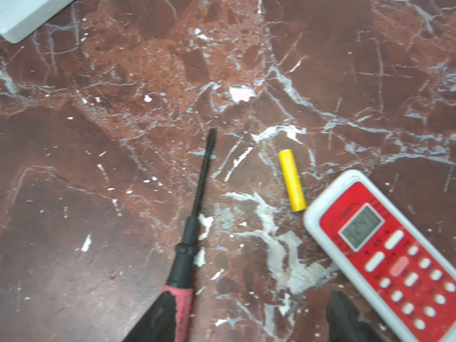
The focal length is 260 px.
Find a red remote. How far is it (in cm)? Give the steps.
Pixel: (407, 273)
Edges: (377, 312), (439, 253)
Span in the image = sqrt((439 - 377)**2 + (312 - 253)**2) = 86 px
Actual span ~ 5.4 cm
Depth = focal length * actual span / span in the image = 260 * 5.4 / 86 = 16.3 cm
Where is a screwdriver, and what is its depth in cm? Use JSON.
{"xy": [185, 254], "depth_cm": 17.1}
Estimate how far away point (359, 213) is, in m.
0.174
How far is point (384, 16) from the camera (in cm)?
23.2
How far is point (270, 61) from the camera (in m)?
0.223
